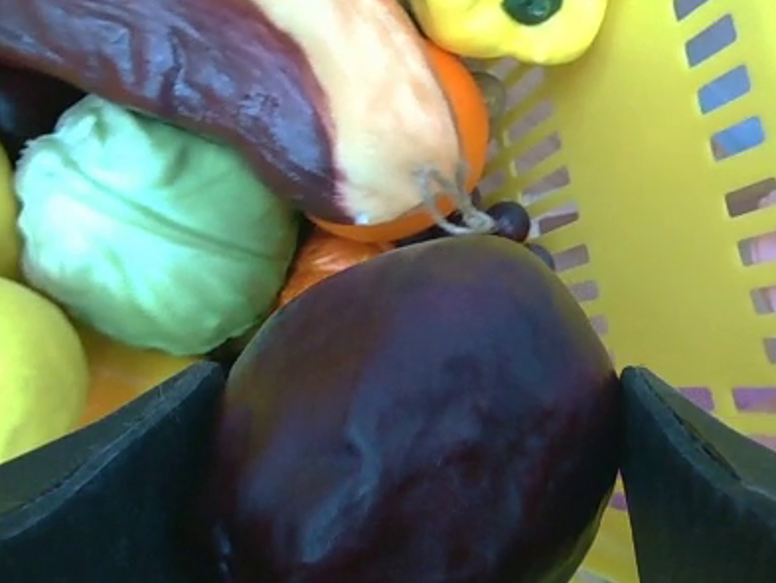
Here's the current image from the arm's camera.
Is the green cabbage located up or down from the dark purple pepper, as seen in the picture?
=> Up.
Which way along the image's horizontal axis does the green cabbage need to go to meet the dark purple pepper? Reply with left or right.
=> Right.
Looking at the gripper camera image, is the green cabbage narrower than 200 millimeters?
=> Yep.
